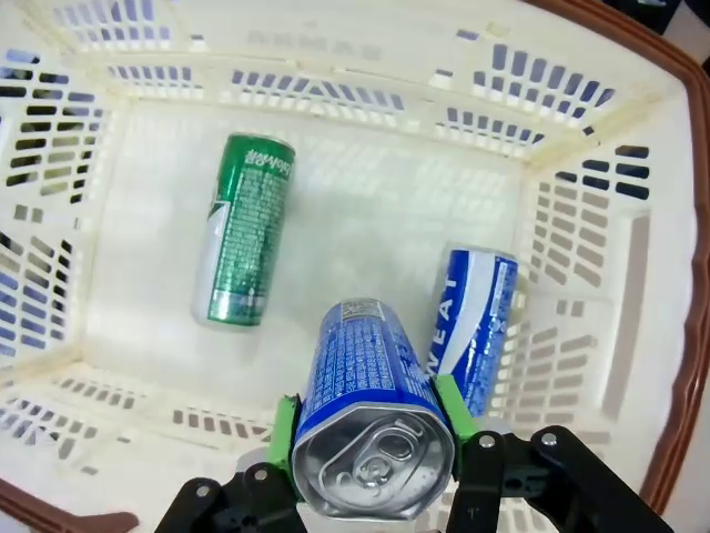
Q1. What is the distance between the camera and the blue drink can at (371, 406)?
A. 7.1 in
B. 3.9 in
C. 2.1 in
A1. B. 3.9 in

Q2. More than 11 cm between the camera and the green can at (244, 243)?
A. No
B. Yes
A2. B. Yes

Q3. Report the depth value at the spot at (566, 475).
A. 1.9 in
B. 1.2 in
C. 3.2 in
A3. C. 3.2 in

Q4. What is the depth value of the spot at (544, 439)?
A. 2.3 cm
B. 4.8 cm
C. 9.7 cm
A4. C. 9.7 cm

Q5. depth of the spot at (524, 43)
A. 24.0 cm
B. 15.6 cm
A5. B. 15.6 cm

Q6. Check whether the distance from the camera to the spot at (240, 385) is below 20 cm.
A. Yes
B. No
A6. B. No

